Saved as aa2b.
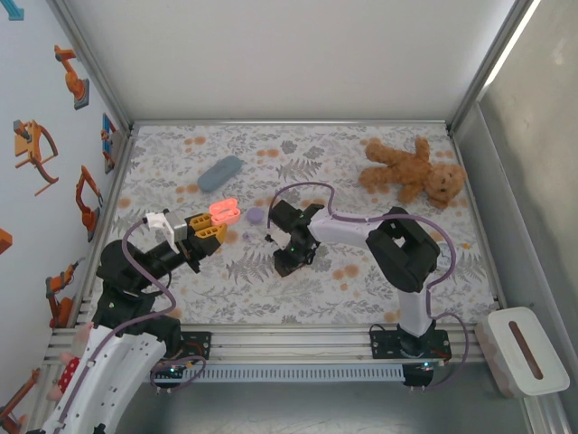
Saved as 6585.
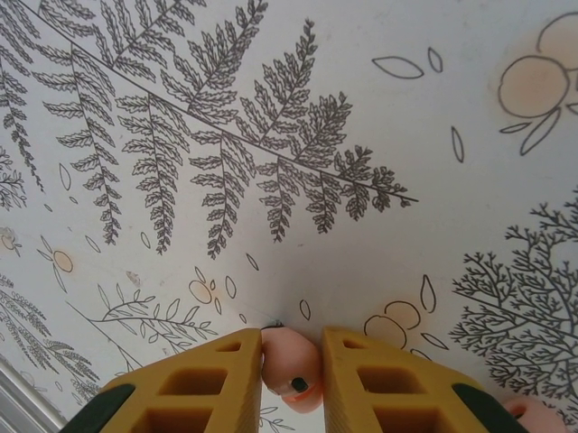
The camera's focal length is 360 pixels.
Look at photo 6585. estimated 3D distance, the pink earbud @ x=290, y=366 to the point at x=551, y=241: 61 mm
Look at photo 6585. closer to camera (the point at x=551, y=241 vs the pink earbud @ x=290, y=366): the point at x=551, y=241
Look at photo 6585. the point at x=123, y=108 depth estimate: 90 mm
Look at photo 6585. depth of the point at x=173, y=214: 97 mm
